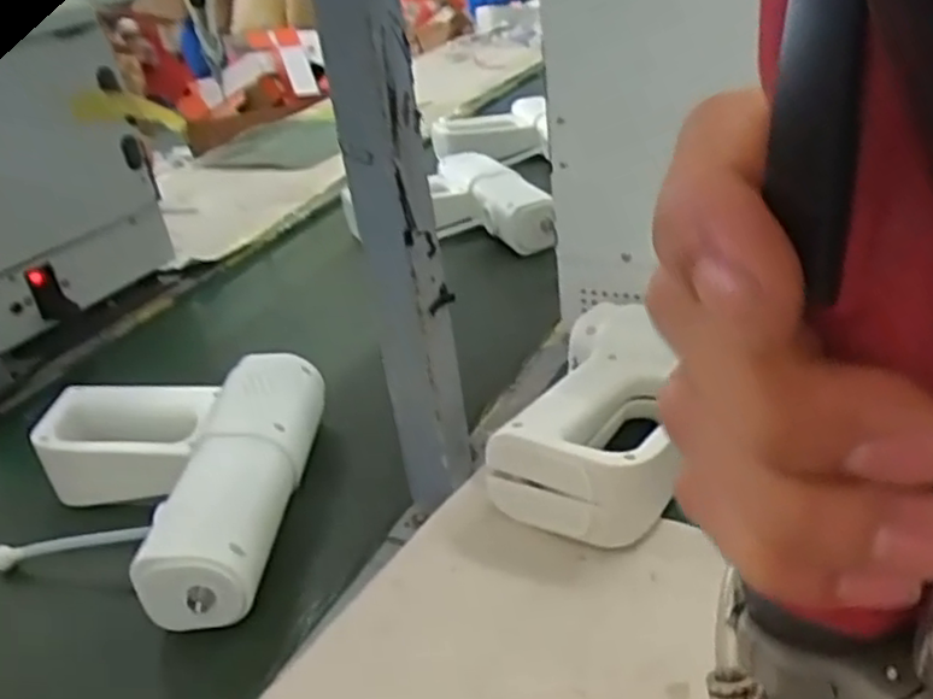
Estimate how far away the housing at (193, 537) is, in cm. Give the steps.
Edges: (31, 435), (316, 435)
Actual span ≈ 17.9 cm
Span in the image = 316 − 31 = 285 px
Focal length ≈ 850 px
Distance = focal length × actual span ÷ span in the image = 850 × 17.9 ÷ 285 = 53.4 cm
